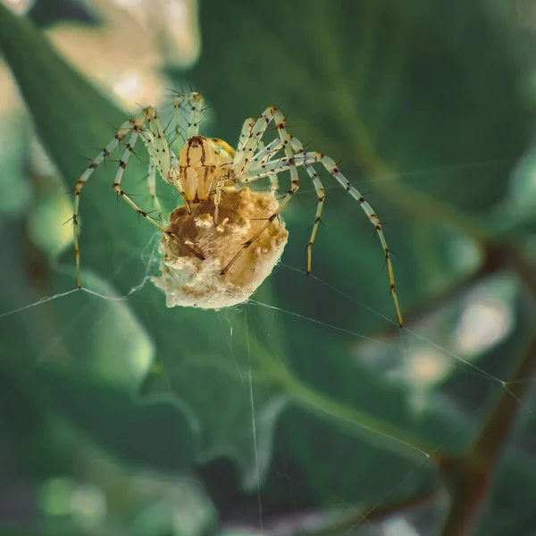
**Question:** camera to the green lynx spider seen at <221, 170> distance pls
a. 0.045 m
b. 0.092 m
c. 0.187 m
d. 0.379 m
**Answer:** b

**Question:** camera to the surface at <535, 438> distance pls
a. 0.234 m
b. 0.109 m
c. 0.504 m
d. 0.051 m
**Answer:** b

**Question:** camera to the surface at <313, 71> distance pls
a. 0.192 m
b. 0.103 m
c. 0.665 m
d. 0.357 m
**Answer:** b

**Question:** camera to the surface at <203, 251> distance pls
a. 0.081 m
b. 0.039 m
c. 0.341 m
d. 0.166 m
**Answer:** a

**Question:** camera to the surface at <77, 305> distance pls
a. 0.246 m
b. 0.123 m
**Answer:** b

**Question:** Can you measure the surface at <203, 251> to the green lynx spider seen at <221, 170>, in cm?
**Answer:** 1.4 cm

